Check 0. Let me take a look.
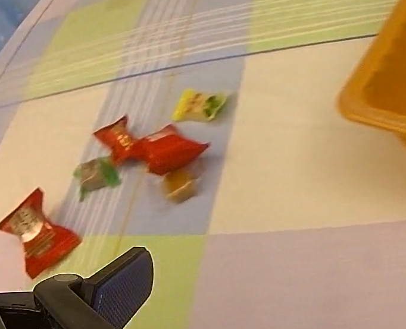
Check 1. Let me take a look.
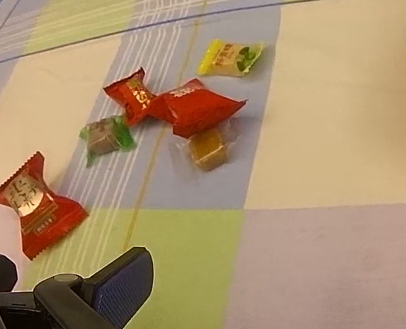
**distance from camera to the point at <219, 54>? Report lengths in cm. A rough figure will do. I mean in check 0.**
40 centimeters

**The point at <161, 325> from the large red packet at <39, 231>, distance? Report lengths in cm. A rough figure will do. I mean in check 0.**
13 centimeters

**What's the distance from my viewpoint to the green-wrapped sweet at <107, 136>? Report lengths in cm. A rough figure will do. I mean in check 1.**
31 centimeters

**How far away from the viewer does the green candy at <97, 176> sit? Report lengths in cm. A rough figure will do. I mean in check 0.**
36 centimeters

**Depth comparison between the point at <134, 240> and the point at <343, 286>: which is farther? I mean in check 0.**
the point at <134, 240>

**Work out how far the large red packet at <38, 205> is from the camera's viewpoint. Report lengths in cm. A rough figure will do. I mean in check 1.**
29 centimeters

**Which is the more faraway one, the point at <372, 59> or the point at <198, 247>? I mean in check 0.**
the point at <198, 247>

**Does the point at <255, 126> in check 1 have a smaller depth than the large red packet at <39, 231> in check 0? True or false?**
true

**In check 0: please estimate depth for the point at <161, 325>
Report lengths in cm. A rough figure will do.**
27 centimeters

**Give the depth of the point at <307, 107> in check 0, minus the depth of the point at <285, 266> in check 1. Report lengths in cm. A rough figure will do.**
10 centimeters

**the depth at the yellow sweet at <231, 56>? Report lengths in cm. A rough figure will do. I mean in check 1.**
30 centimeters

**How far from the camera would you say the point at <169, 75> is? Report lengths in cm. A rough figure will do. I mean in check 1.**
34 centimeters

